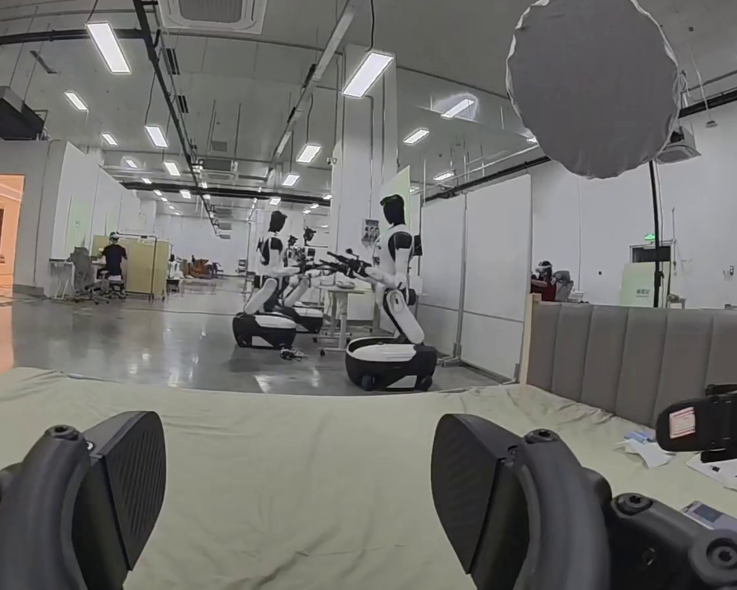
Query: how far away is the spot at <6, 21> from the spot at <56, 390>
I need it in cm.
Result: The distance of the spot at <56, 390> from the spot at <6, 21> is about 720.5 cm.
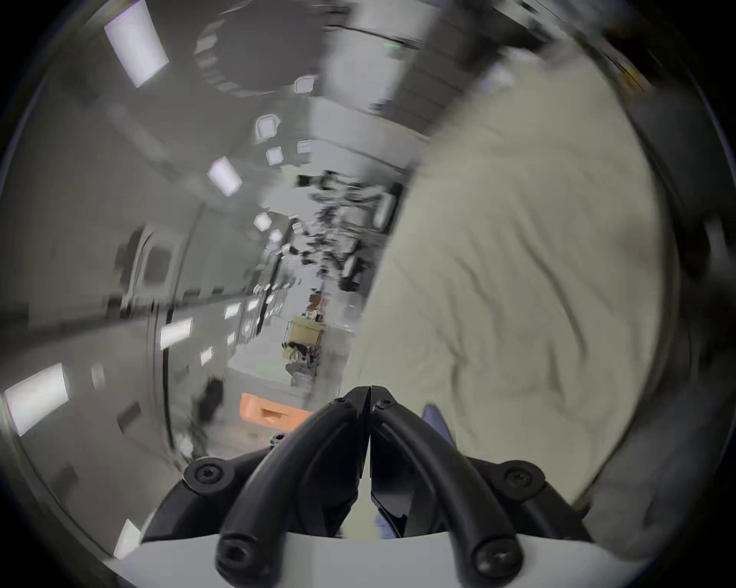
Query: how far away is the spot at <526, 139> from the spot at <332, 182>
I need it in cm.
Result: The distance of the spot at <332, 182> from the spot at <526, 139> is about 252.7 cm.
